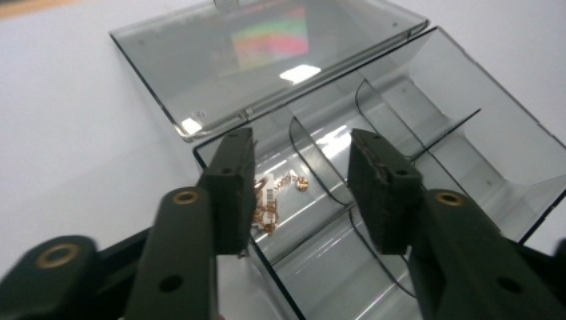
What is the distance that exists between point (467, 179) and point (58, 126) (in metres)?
0.27

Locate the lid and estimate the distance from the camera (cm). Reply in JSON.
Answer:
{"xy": [267, 60], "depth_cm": 21.0}

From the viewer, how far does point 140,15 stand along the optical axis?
0.708ft

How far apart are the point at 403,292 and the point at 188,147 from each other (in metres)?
0.15

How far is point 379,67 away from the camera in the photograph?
19.4 cm

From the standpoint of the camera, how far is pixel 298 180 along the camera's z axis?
0.18 m

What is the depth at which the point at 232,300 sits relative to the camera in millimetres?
148

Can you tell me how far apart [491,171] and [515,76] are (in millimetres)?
116

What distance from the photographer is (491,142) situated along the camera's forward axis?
0.652 ft

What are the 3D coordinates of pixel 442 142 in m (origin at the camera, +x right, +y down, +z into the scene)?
(0.116, -0.013, 0.209)

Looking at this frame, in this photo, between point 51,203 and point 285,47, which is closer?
point 51,203

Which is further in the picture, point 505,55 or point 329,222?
point 505,55

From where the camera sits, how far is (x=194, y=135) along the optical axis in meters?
0.13

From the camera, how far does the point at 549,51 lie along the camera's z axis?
282mm

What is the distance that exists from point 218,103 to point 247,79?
3.0cm

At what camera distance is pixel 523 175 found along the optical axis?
0.631ft

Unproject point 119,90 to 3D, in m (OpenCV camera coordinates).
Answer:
(-0.106, -0.046, 0.187)
